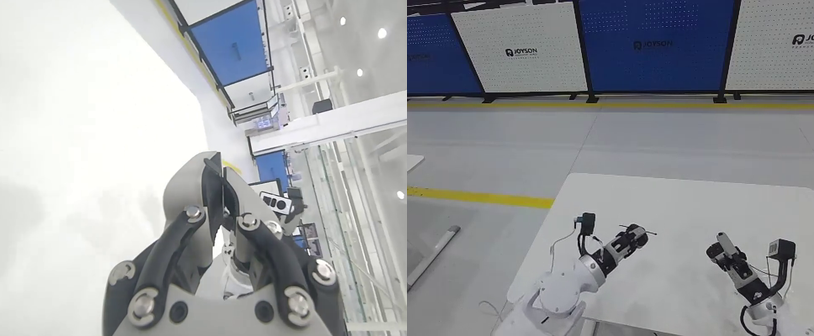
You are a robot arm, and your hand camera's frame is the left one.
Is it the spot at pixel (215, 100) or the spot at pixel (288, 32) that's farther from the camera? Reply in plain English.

Between the spot at pixel (215, 100) and the spot at pixel (288, 32), the more distant from the lens is the spot at pixel (288, 32).

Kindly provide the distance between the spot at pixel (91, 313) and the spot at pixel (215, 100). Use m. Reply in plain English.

A string stretched from the spot at pixel (91, 313) to the spot at pixel (215, 100) would measure 3.21 meters.

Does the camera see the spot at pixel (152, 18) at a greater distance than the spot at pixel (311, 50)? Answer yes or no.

No.

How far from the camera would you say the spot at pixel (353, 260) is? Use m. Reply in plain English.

The range from the camera to the spot at pixel (353, 260) is 4.81 meters.

